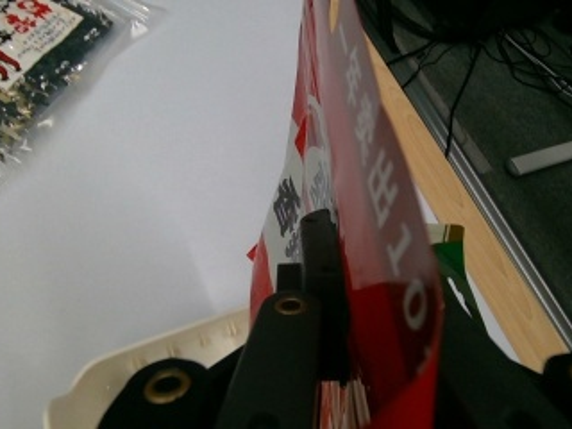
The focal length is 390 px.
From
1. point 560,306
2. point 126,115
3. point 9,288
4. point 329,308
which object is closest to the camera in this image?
point 329,308

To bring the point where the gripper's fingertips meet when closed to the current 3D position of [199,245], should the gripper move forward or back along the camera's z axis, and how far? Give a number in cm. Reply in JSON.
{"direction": "forward", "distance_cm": 24.8}

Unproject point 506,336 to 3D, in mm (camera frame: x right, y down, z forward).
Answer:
(227, 126, 389)

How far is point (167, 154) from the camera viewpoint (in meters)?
0.392

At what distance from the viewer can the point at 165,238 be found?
0.356 metres

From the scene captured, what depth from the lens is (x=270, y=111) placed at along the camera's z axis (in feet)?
1.436

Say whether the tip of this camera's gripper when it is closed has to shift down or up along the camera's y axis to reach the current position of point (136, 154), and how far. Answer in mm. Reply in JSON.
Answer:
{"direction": "up", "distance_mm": 65}

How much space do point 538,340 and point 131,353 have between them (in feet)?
1.314

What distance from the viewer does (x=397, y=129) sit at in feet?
1.591

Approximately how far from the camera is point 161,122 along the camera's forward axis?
405 mm

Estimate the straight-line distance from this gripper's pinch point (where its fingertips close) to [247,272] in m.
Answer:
0.255

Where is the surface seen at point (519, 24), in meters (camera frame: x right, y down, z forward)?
(1.035, -0.846, 1.671)

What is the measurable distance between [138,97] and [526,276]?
126.9cm

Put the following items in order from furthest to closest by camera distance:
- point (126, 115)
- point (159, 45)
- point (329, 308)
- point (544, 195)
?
point (544, 195) > point (159, 45) > point (126, 115) > point (329, 308)

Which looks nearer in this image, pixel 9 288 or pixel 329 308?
pixel 329 308

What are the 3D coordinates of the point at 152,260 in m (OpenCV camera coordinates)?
(-0.117, 0.040, 0.346)

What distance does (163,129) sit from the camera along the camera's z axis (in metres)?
0.402

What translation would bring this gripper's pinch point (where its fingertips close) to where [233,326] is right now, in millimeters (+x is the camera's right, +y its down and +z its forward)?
(-56, 83, 203)

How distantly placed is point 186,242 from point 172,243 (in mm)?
13

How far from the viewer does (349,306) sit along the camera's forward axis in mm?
80

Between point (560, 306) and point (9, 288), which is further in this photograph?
point (560, 306)

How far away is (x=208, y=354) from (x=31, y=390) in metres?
0.128

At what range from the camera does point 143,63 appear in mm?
431

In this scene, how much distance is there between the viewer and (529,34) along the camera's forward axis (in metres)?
1.730

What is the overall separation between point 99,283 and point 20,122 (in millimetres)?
168

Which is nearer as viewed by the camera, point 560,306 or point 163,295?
point 163,295

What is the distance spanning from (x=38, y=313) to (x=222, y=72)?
0.302 m
